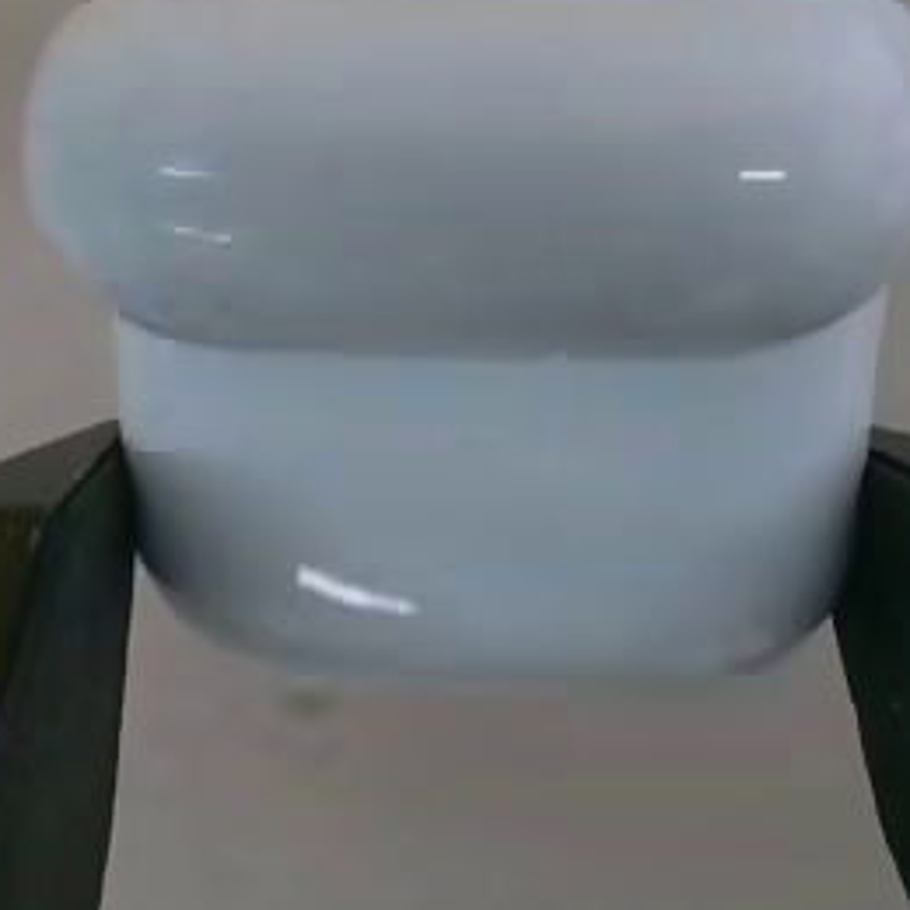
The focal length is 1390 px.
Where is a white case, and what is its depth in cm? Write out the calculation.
Pixel: (484, 348)
Edge pixels: (120, 320), (880, 320)
Size in pixels = 880 - 120 = 760 px
Actual size ≈ 4.6 cm
Depth = focal length × actual size / size in pixels = 1390 × 4.6 / 760 = 8.4 cm
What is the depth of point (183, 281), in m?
0.08
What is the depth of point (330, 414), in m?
0.09
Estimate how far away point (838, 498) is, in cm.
8.7
